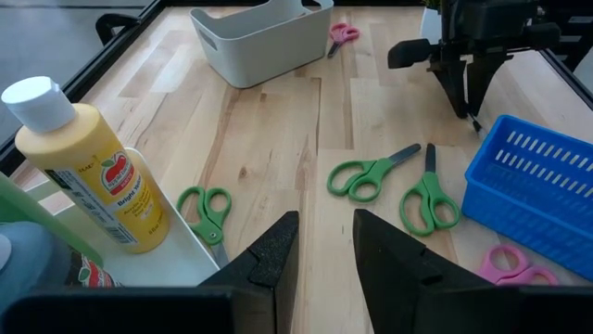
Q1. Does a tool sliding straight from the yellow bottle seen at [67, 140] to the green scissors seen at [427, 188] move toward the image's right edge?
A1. Yes.

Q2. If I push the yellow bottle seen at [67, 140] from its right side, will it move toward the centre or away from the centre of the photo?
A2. Away from the centre.

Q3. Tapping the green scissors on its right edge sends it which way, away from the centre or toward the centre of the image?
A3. Toward the centre.

